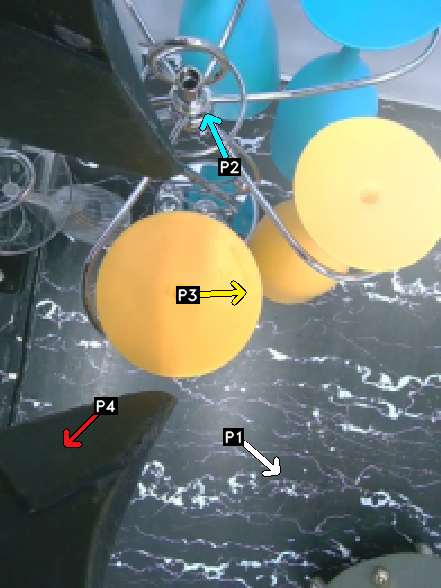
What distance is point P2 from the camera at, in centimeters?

It's roughly 18.2 centimetres from the lens.

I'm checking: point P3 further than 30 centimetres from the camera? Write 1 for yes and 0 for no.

0

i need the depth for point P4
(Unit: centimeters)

It's roughly 9.8 centimetres from the lens.

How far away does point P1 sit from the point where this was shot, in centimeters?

It's about 50.5 centimetres away.

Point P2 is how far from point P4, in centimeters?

approx 15.8 centimetres

